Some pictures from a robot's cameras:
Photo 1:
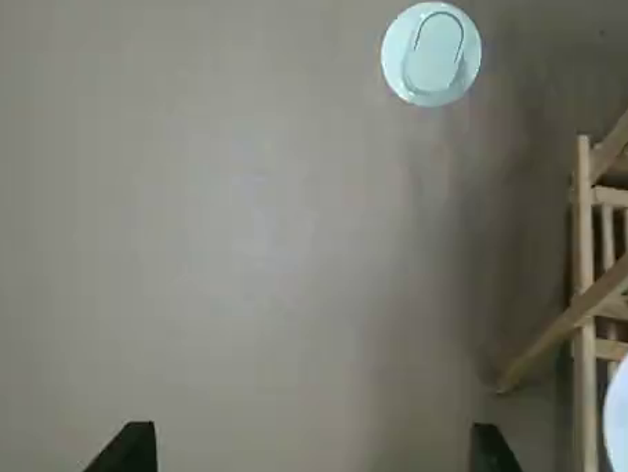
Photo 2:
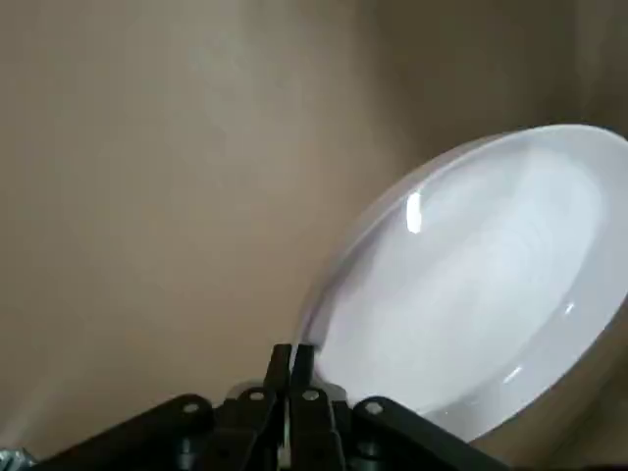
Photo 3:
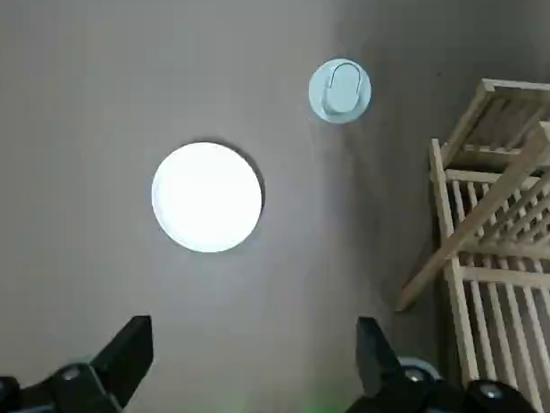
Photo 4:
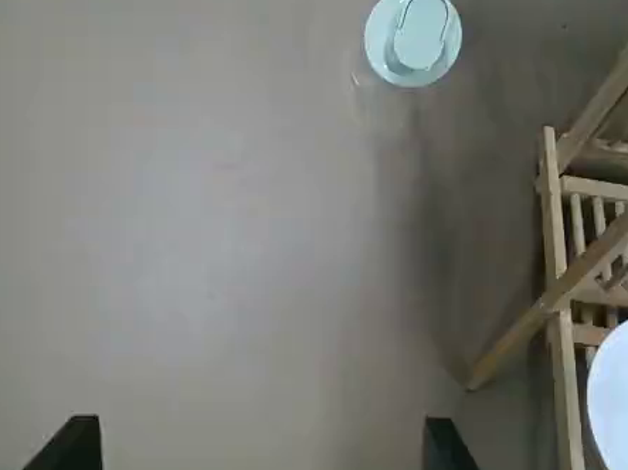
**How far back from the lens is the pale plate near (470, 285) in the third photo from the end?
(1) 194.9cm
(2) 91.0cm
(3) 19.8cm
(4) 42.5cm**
(3)

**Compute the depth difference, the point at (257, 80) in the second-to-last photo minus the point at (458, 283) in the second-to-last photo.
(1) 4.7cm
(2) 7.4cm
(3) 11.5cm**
(3)

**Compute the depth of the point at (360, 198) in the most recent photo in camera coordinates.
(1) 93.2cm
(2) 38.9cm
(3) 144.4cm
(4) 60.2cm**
(4)

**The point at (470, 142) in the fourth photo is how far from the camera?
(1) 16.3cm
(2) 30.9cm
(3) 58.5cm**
(3)

